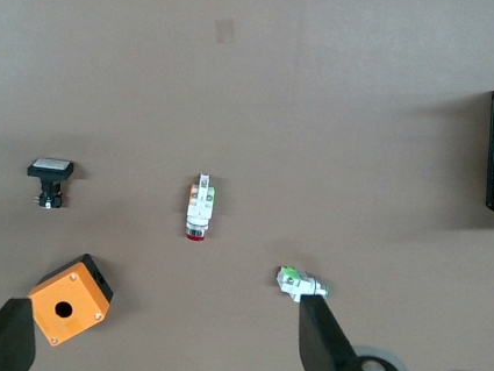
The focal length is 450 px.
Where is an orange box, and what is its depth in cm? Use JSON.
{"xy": [71, 299], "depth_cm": 54.3}
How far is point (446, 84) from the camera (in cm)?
57.7
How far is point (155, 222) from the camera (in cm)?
60.0
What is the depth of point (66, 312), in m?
0.551
